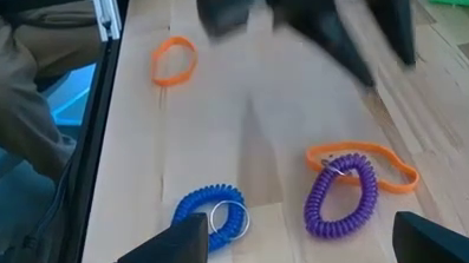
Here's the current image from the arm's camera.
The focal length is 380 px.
In the pointing direction, the distance still to close between the jaws and the purple coil at [342, 197] is 131 mm.
To line up with the purple coil at [342, 197], the gripper must shift right.
